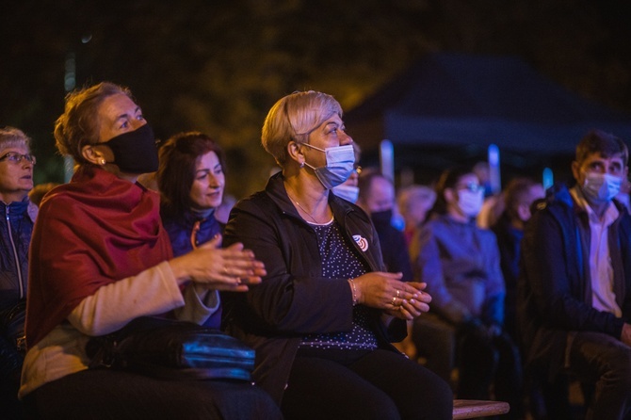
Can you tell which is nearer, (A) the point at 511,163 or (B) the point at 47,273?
(B) the point at 47,273

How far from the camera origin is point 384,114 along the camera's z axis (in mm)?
12484

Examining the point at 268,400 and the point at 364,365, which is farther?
the point at 364,365

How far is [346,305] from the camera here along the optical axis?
4.23 m

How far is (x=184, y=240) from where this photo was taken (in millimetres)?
5664

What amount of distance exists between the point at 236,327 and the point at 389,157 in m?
9.12

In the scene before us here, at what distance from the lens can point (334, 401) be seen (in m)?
4.05

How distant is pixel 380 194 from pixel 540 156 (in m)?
9.07

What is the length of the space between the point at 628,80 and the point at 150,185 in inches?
737

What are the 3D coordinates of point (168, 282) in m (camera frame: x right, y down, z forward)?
(-0.60, 0.29, 3.59)

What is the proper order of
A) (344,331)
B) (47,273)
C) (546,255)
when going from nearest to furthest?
(47,273)
(344,331)
(546,255)

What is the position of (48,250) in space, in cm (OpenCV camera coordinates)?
(-112, 17, 369)

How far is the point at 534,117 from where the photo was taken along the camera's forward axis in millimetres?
13547

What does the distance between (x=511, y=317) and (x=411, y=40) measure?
54.6ft

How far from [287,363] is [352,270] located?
64 cm

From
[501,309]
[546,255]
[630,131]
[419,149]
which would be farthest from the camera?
[419,149]

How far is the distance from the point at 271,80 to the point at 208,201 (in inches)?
692

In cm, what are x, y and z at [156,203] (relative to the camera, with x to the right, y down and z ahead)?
(-75, -3, 413)

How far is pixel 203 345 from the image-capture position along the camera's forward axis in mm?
3580

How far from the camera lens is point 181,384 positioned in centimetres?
357

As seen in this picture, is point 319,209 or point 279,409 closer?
point 279,409

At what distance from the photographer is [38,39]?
15.0 meters

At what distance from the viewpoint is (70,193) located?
3838mm
